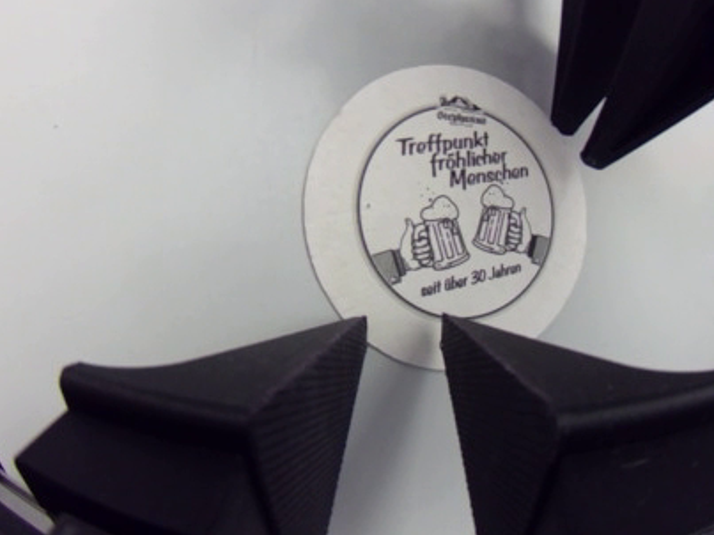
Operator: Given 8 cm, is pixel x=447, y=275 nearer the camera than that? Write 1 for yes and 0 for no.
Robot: 0
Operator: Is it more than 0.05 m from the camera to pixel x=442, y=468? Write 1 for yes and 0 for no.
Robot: 1
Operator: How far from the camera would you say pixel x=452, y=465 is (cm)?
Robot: 12.5
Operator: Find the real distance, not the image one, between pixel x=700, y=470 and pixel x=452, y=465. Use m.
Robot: 0.105
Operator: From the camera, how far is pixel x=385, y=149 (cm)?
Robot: 12.2
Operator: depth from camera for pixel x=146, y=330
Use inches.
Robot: 4.0
